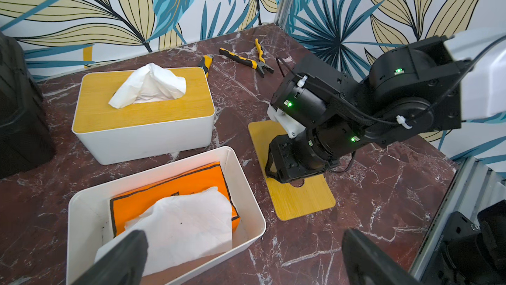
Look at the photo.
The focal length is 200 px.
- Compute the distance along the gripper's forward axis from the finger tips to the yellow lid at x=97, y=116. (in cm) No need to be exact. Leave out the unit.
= 22
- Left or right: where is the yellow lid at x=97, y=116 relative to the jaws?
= left
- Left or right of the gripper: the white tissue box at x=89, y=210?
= left
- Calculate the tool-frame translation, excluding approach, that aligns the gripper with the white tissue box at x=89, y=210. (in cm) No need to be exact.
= left by 20, down by 12
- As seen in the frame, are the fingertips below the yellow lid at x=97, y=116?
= Yes
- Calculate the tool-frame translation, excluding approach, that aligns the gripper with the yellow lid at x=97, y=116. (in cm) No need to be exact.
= left by 23, down by 5
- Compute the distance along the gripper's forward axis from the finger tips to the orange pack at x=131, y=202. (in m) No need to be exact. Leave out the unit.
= 0.13
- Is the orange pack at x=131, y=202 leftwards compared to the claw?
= Yes
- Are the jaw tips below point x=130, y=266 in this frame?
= No
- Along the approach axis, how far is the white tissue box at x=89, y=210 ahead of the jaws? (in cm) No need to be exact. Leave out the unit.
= 12
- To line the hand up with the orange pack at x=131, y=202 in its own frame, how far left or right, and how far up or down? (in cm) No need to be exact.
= left by 15, down by 12
